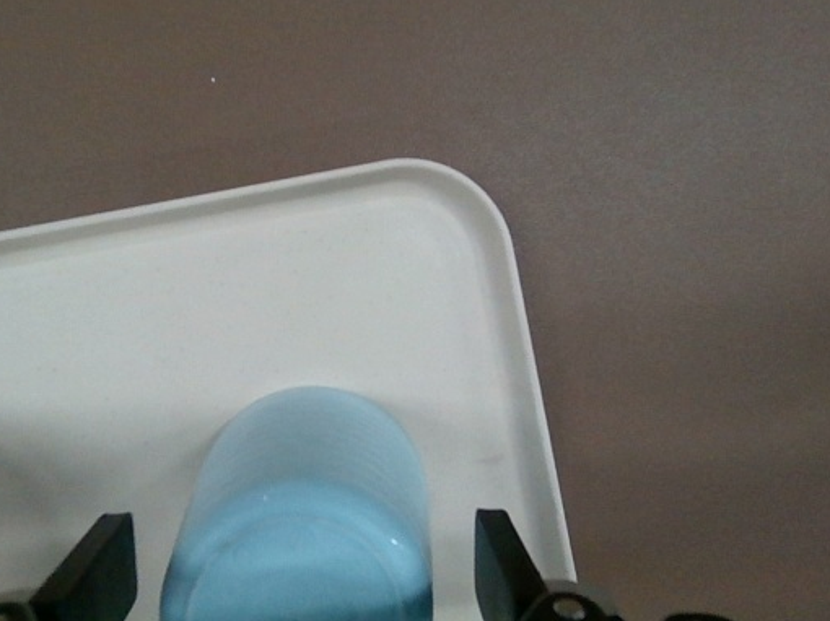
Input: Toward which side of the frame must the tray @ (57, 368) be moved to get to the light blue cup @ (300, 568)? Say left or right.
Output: Right
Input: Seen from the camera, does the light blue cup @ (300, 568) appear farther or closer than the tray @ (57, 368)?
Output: Closer
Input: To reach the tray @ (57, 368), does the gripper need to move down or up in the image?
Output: Up
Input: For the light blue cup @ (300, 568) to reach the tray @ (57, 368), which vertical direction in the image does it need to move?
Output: Up
